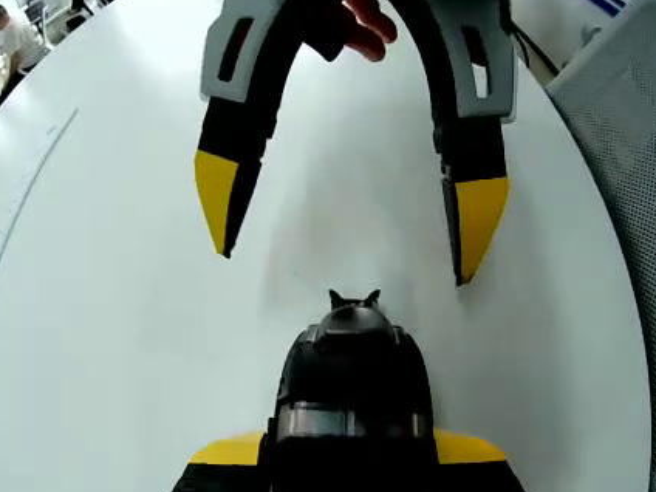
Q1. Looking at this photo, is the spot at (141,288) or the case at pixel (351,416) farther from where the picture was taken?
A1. The spot at (141,288)

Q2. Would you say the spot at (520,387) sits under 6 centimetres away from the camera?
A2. Nope

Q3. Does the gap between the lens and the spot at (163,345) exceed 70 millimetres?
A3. Yep

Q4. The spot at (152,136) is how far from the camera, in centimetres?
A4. 26.3 centimetres

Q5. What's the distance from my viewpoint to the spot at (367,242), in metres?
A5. 0.189 metres

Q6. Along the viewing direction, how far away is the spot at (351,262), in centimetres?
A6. 18.4 centimetres

